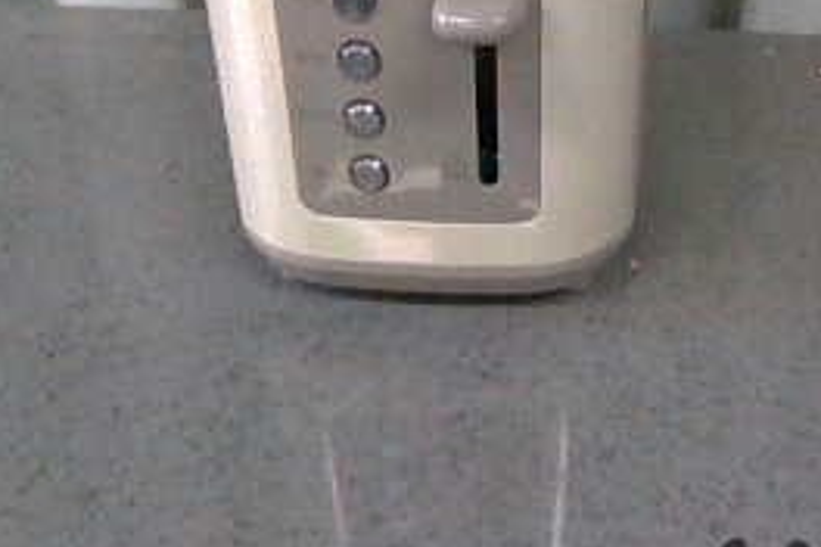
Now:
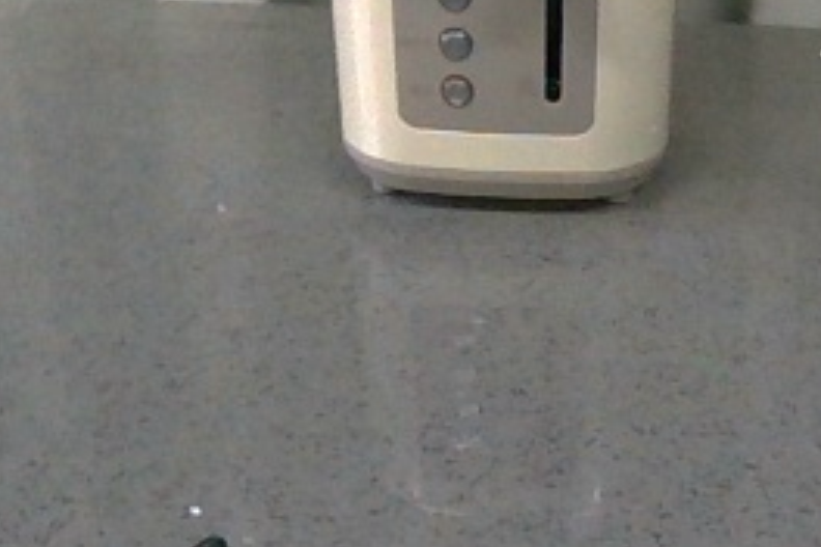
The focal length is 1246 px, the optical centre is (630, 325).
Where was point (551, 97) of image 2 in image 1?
[487, 180]
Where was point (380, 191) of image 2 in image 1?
[287, 278]
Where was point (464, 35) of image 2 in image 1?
[375, 108]
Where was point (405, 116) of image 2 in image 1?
[308, 202]
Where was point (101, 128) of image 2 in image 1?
out of view
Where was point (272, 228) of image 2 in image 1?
[153, 330]
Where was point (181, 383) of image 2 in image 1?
out of view
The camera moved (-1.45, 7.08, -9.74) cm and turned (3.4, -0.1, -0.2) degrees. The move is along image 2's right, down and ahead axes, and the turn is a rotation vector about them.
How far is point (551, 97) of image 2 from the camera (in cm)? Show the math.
Same point in image 1: (487, 180)
Lens distortion: small
With the camera's turn undone = (487, 180) rotated by (-3.4, 0.1, 0.2) degrees = (490, 254)
Disparity in y = 254 - 97 = 157 px
Pixels from centre = 254 - 325 = -71 px
Depth = (focal length × move down - pixels from centre × move ahead) / disparity = (1246 × 7.08 - (-71) × (-9.74)) / 157 = (8821.68 - 691.54) / 157 = 8130.14 / 157 = 51.8 cm
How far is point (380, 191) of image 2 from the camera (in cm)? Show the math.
Same point in image 1: (287, 278)
Lens distortion: small
With the camera's turn undone = (287, 278) rotated by (-3.4, 0.1, 0.2) degrees = (290, 351)
Disparity in y = 351 - 191 = 160 px
Pixels from centre = 351 - 325 = 26 px
Depth = (focal length × move down - pixels from centre × move ahead) / disparity = (1246 × 7.08 - 26 × (-9.74)) / 160 = (8821.68 - (-253.24)) / 160 = 9074.92 / 160 = 56.7 cm
